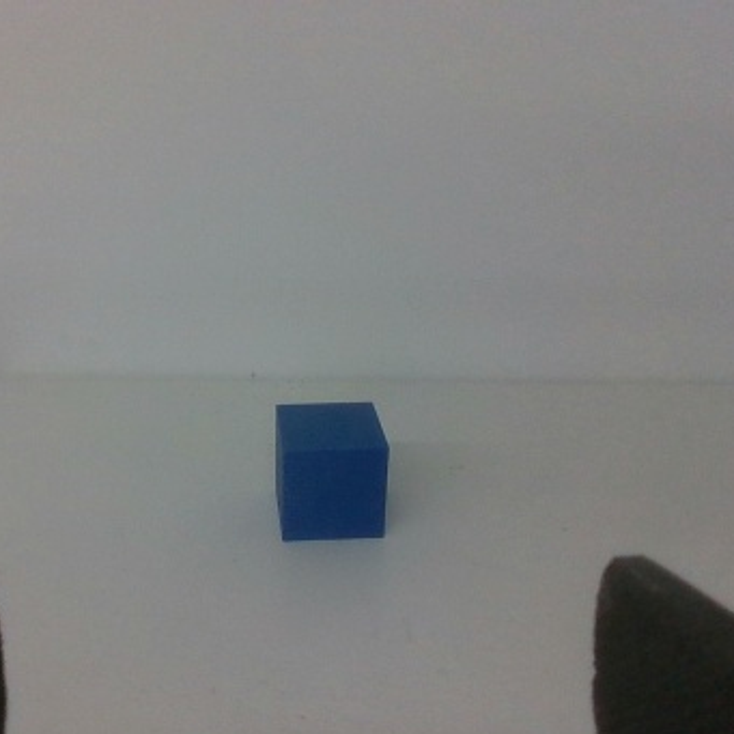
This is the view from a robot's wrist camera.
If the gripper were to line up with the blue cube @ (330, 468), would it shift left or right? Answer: right
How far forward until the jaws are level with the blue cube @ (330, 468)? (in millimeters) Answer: 300 millimeters
